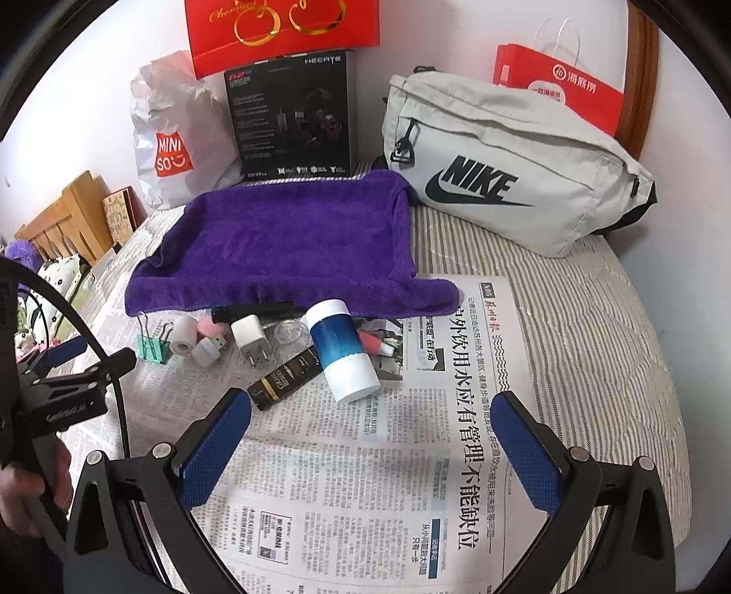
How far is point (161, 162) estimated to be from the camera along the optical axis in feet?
1.116

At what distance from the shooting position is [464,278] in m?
0.289

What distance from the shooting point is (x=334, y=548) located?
0.459ft

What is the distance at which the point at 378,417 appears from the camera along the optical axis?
204mm

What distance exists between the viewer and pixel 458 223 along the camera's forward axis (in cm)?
36.8

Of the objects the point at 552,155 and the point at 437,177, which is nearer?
the point at 552,155

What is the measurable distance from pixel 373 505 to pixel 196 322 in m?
0.232

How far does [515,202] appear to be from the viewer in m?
0.297

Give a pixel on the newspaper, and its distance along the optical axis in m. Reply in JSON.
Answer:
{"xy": [411, 457], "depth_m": 0.181}

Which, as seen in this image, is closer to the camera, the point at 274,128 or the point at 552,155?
the point at 552,155

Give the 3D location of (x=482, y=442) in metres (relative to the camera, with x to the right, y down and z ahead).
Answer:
(0.084, 0.100, 0.185)

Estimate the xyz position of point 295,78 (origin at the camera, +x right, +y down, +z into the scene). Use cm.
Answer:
(-11.8, -36.0, 31.4)

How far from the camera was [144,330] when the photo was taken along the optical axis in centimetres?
25.7

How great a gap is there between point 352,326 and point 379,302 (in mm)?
45

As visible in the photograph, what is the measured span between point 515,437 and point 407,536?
130mm

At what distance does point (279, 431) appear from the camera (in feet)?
0.641

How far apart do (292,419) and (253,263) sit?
196 millimetres

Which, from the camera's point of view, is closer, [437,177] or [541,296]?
[541,296]
